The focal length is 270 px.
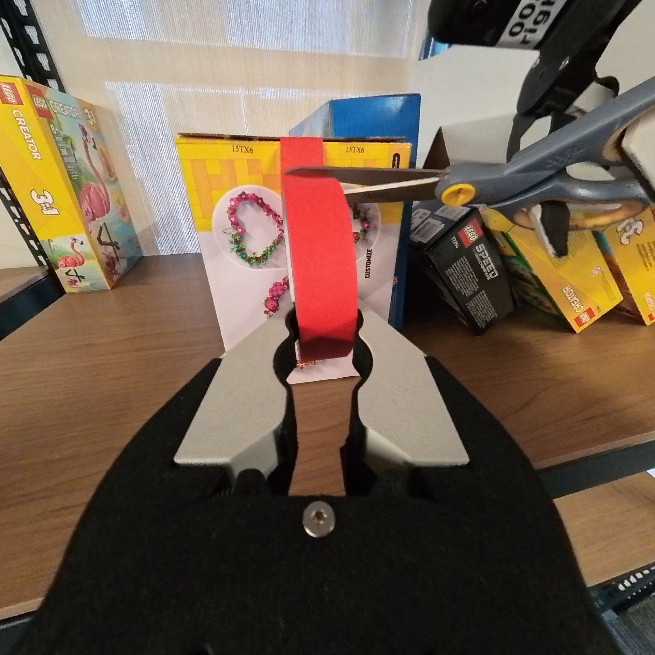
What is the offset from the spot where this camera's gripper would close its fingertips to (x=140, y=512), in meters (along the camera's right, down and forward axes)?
(-0.037, 0.051, -0.098)

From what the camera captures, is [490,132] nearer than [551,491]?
No

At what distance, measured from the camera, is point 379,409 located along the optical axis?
75 millimetres

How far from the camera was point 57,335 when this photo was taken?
333mm

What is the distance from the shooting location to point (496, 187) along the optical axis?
14.2 cm

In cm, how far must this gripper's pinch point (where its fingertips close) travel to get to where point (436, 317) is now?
26.1

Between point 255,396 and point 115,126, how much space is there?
66.3cm

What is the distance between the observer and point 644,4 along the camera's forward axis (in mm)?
122

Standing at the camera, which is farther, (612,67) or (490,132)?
(490,132)

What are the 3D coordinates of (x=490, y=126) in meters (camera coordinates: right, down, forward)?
(0.251, -0.310, 0.423)

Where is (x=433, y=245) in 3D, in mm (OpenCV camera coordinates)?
(99, -77, 257)

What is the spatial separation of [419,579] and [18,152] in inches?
22.04

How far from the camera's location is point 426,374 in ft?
0.285

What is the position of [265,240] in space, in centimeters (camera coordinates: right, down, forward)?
(-4.2, -5.9, 18.7)

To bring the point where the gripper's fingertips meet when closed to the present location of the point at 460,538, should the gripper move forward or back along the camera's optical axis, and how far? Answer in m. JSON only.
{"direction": "back", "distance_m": 0.105}

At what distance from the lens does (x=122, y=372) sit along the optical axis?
273mm

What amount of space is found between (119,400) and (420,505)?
27.7 centimetres

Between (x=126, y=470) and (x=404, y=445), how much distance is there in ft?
0.211

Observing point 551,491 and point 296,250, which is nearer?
point 296,250

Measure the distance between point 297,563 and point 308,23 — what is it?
74.1 cm

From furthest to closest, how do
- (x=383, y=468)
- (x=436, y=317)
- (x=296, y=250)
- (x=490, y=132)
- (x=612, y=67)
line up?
(x=490, y=132) > (x=436, y=317) > (x=612, y=67) > (x=296, y=250) > (x=383, y=468)

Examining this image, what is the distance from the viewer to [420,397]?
0.079 m

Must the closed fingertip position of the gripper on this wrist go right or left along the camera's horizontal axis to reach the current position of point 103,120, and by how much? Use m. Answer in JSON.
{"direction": "left", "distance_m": 0.394}

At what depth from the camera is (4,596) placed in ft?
0.433

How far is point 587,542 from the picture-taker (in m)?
0.581

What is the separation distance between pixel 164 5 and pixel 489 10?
54.8cm

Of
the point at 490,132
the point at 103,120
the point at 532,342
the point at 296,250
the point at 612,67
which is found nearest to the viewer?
the point at 296,250
